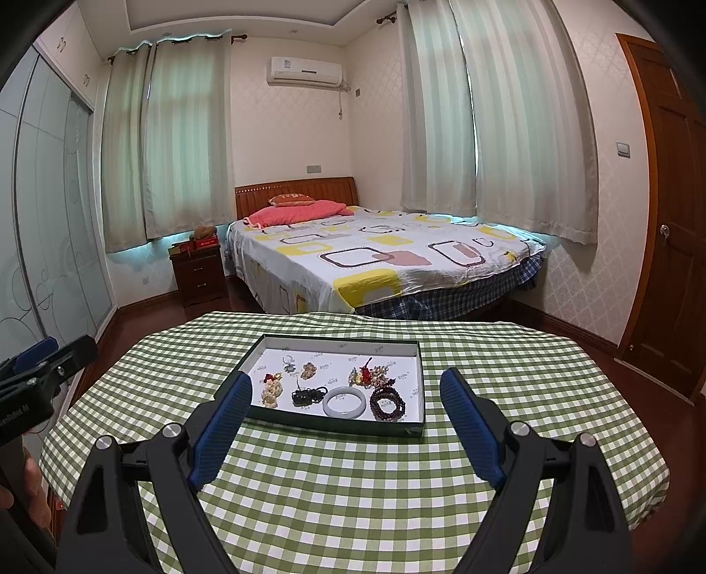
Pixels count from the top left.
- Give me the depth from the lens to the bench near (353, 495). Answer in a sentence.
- Relative to the camera, the bench near (353, 495) sits at a depth of 26.8 centimeters.
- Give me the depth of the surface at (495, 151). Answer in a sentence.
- Relative to the camera, the surface at (495, 151) sits at a depth of 137.5 centimeters.
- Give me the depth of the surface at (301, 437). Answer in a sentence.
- Relative to the camera, the surface at (301, 437) sits at a depth of 35.9 centimeters.
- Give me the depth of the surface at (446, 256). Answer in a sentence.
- Relative to the camera, the surface at (446, 256) sits at a depth of 107.0 centimeters.
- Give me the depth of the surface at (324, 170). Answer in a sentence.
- Relative to the camera, the surface at (324, 170) sits at a depth of 281.3 centimeters.
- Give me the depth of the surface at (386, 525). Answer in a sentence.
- Relative to the camera, the surface at (386, 525) sits at a depth of 22.5 centimeters.
